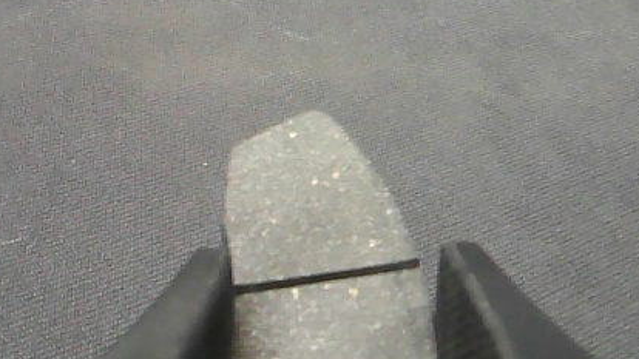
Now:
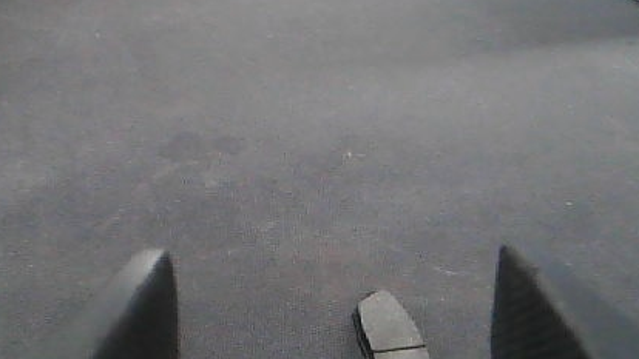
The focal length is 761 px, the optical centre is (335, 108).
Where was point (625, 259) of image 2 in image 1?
[504, 13]
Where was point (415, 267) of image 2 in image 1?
[261, 31]
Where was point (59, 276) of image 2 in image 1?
out of view
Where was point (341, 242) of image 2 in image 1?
[170, 0]
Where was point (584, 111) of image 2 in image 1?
out of view
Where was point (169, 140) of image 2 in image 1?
out of view
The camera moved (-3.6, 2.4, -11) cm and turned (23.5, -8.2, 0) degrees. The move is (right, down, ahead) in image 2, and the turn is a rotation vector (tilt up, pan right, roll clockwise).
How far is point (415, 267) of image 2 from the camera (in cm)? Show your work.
Match in image 1: (261, 31)
Lens distortion: small
Without the rotation = (261, 31) rotated by (-23.5, 8.2, 0) degrees = (371, 351)
Parallax in y = 351 - 267 = 84 px
Pixels from centre = 351 - 108 = 243 px
Depth = (focal length · move down - pixels from centre · move ahead) / parallax = (761 · 2.4 - 243 · (-11)) / 84 = (1826.4 - (-2673)) / 84 = 4499.4 / 84 = 53.6 cm
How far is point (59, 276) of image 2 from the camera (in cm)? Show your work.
Match in image 1: out of view, so can't triangulate
Depth ≈ 49.0 cm
